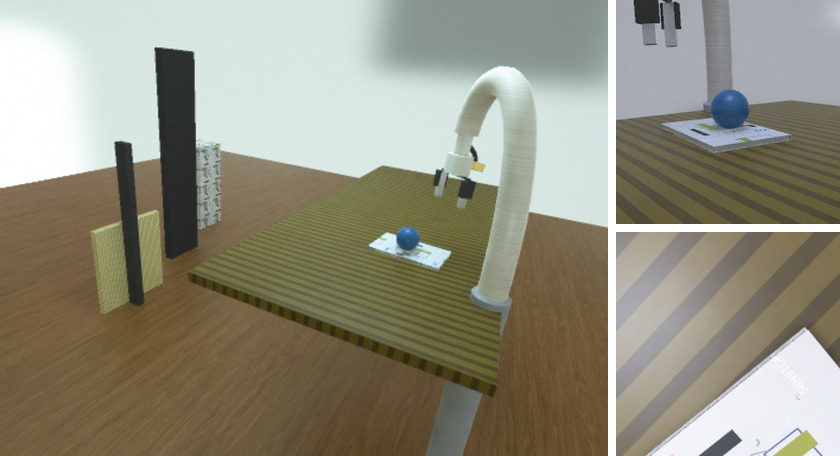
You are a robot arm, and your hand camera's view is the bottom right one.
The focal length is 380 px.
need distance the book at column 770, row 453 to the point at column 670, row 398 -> 7.8 cm
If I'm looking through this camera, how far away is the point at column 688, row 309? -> 24.7 cm
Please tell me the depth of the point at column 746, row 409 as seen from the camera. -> 25.4 cm
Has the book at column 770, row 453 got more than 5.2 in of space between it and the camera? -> Yes
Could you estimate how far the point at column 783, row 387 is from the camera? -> 25.1 cm
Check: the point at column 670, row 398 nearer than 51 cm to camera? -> Yes
